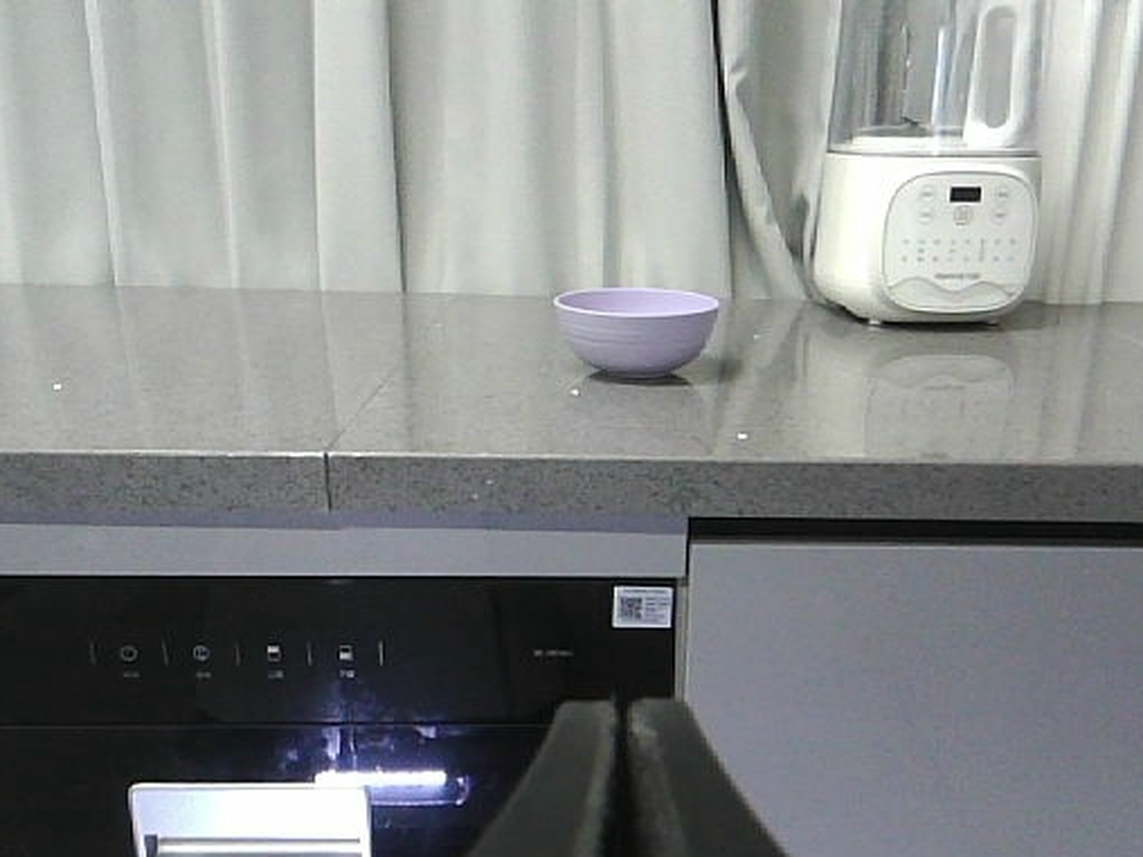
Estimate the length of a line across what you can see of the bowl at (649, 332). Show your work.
Actual size: about 11.7 cm
Edge pixels: (563, 332), (712, 332)
Apparent size = 712 - 563 = 149 px
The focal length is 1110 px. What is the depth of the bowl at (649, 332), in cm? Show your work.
Distance from the camera = focal length * actual size / apparent size = 1110 * 11.7 / 149 = 87.2 cm
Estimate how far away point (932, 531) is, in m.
0.735
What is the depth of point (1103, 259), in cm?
128.6
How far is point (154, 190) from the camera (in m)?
1.262
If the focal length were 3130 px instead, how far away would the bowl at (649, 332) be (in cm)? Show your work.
Distance from the camera = focal length * actual size / apparent size = 3130 * 11.7 / 149 = 245.8 cm
